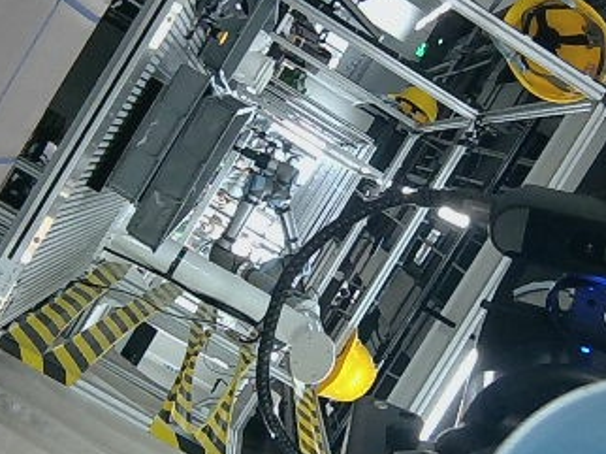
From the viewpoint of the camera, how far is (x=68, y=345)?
213.9 centimetres

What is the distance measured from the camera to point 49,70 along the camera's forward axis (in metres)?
1.212

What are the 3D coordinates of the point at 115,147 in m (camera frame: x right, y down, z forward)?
(-0.438, -0.185, 2.059)

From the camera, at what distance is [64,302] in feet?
8.103

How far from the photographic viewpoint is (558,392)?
0.933 feet

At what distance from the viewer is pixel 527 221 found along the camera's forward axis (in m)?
0.310

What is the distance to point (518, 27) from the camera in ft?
6.622

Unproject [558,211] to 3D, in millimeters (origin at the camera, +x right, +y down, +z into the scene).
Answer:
(90, -5, 305)

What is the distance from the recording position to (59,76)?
4.157 ft

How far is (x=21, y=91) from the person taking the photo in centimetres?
113.9

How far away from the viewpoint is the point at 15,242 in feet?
6.181
